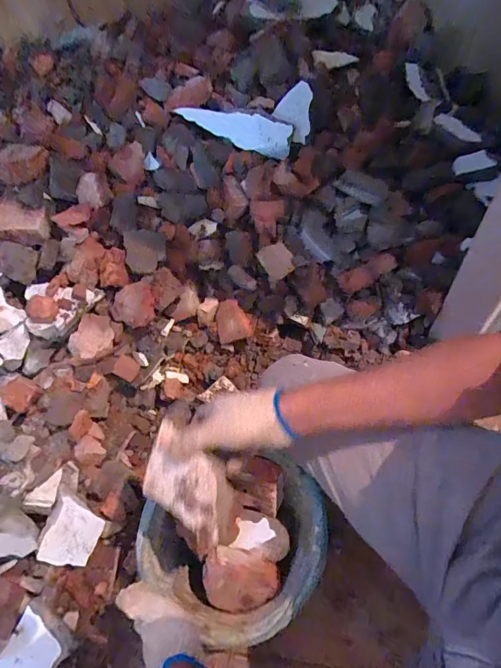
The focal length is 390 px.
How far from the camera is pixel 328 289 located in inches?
32.66

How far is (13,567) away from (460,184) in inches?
43.78

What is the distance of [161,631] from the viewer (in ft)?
1.41

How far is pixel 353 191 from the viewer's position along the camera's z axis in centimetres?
81.4

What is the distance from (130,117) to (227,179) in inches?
9.01

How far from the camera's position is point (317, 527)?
55.3cm

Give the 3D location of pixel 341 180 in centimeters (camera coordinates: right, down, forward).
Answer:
(19.2, -32.3, 82.1)

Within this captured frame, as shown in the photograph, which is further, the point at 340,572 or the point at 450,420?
the point at 340,572

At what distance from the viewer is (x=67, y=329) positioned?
27.52 inches

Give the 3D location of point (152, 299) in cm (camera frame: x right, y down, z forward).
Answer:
(-18.9, -6.7, 75.4)

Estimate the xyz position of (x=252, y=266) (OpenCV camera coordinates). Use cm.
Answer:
(0.4, -14.6, 84.5)

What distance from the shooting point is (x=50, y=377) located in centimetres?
69.8

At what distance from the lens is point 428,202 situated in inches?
32.25

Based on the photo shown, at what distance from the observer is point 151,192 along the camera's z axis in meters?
0.79

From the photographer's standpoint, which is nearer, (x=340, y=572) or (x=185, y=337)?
(x=340, y=572)

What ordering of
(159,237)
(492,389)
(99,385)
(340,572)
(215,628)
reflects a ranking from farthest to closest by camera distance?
(159,237) > (99,385) > (340,572) > (215,628) > (492,389)

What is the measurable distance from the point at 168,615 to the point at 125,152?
74.5 centimetres

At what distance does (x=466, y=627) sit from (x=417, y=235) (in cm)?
66.9

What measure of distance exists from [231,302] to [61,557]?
0.53 metres

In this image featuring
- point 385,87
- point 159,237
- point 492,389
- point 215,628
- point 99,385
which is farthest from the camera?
point 385,87

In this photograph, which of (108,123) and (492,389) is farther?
(108,123)

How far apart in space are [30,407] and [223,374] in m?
0.37

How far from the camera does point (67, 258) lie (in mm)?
718
